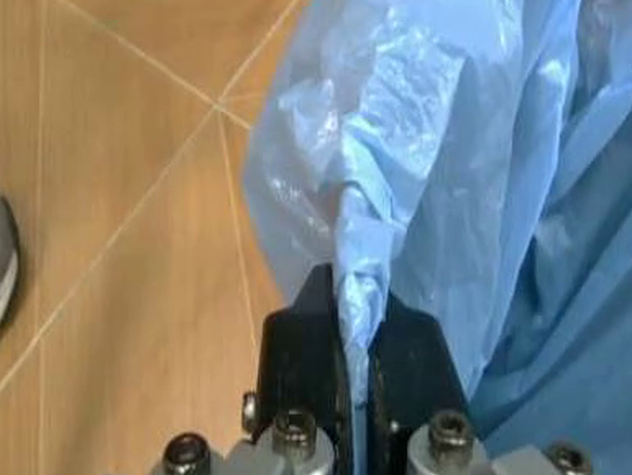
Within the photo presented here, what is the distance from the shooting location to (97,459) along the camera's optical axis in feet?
1.02

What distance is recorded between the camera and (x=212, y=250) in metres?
0.38

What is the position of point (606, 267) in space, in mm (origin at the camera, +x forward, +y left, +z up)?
(195, -106, -8)

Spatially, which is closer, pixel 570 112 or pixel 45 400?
pixel 570 112

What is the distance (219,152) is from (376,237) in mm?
317

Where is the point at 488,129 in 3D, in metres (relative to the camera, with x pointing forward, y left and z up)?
(0.138, -0.044, 0.020)

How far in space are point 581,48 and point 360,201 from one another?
3.65 inches

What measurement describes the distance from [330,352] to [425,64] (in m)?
0.06

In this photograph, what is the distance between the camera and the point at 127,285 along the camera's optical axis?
362 millimetres

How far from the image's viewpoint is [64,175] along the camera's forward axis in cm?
39.9

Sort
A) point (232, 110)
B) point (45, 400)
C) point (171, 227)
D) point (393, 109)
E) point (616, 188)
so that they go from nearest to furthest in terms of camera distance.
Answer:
point (393, 109) < point (616, 188) < point (45, 400) < point (171, 227) < point (232, 110)

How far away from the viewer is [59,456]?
12.20 inches

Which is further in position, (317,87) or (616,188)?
(616,188)

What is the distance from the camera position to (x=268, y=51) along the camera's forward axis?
46.9cm

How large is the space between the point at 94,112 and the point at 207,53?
0.10m

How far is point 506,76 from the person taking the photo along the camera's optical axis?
0.439 feet

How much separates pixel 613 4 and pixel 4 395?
13.78 inches

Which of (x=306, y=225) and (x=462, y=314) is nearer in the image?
(x=306, y=225)

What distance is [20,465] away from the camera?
0.30 m

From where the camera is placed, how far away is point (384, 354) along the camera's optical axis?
10.8 centimetres

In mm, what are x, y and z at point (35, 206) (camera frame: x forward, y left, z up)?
(385, 206, 17)

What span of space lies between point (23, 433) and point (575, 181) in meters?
0.32

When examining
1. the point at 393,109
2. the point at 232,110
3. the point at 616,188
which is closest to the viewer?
the point at 393,109
